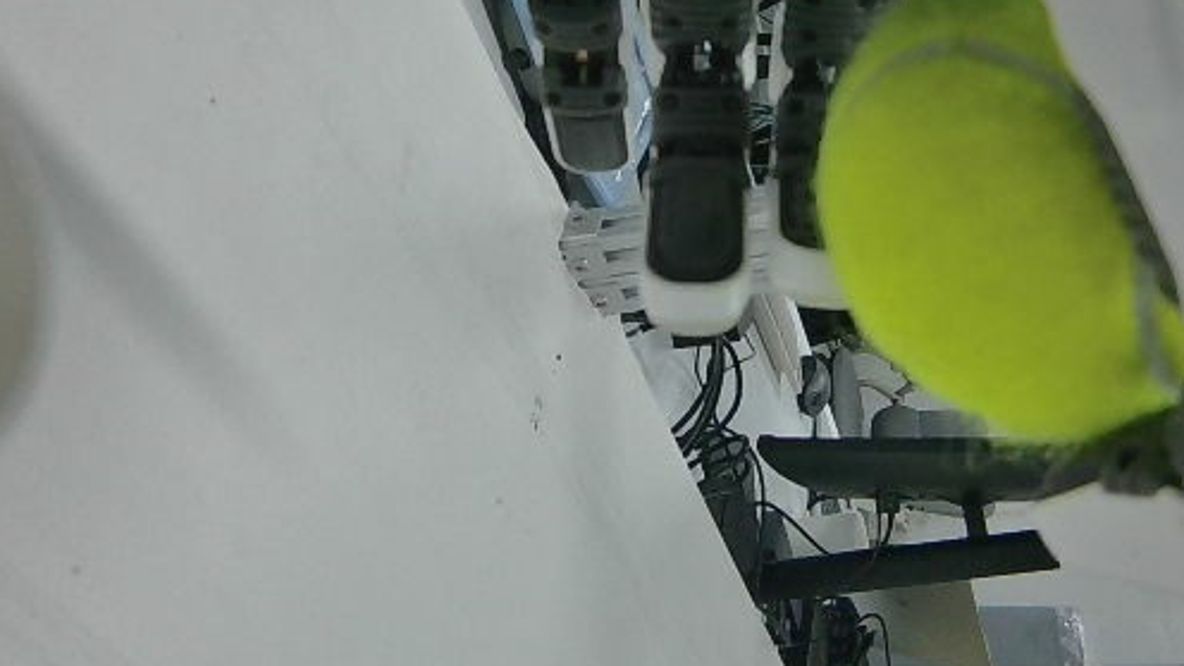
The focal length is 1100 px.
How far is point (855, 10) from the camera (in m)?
0.162
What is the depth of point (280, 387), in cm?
40.8
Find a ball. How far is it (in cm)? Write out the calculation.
Pixel: (979, 247)
Opposite edges: (888, 12), (1070, 440)
Apparent size = √((1070 - 888)² + (440 - 12)²) = 465 px
Physical size ≈ 4.9 cm
Distance = focal length × physical size / apparent size = 1100 × 4.9 / 465 = 11.6 cm
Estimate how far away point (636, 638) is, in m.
0.693
